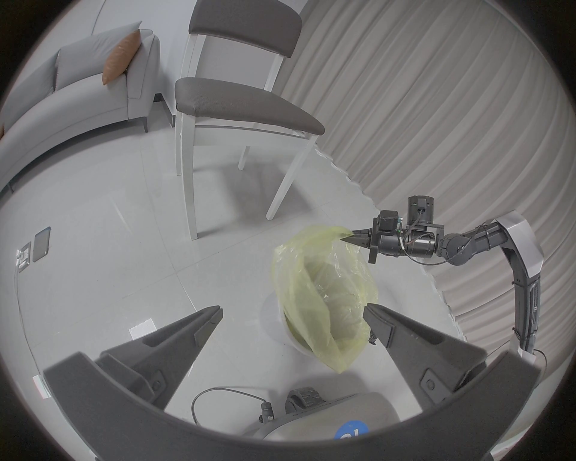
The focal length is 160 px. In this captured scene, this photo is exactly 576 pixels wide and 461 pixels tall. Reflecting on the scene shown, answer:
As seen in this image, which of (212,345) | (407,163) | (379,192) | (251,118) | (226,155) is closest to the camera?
(251,118)

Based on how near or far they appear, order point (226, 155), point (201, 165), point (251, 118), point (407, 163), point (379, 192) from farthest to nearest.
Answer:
point (379, 192), point (407, 163), point (226, 155), point (201, 165), point (251, 118)

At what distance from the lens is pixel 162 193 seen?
539mm

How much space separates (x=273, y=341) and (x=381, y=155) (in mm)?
1486

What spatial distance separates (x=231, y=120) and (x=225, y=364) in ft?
1.996

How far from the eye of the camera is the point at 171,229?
0.485 m

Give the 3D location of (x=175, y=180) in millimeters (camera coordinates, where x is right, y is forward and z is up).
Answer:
(-524, 602, 227)

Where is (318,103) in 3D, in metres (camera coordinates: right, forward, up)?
(0.303, 1.298, 1.283)

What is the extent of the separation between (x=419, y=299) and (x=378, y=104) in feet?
5.040

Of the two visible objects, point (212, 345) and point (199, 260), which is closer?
point (212, 345)

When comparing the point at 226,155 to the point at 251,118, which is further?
the point at 226,155

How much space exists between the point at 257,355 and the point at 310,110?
1.927 meters

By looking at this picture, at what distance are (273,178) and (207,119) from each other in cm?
68.1

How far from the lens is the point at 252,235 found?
62.3 cm

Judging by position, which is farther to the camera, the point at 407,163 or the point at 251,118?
the point at 407,163

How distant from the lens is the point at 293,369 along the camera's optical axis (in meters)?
0.392

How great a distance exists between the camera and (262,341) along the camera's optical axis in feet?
1.364

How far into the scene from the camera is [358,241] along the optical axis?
1.033 ft

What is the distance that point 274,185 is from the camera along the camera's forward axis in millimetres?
864

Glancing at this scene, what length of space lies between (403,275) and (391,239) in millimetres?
929

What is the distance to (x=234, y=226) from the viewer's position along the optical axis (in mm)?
612

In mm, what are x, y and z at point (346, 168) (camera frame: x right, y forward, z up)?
(565, 1416, 606)

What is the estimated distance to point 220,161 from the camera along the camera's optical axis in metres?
0.800
